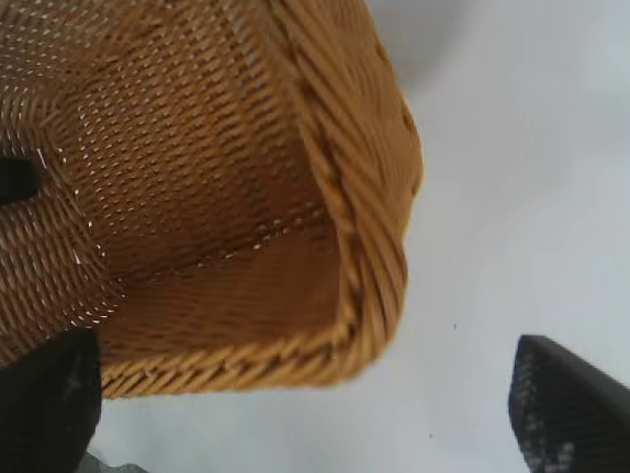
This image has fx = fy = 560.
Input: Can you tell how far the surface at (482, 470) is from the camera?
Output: About 28.4 cm
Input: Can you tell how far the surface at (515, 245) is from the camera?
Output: About 25.6 cm
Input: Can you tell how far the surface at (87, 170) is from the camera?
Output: About 34.8 cm
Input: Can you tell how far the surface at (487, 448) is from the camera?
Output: About 28.1 cm
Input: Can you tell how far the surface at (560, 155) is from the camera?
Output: About 23.9 cm
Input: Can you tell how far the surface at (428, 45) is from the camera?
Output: About 26.6 cm
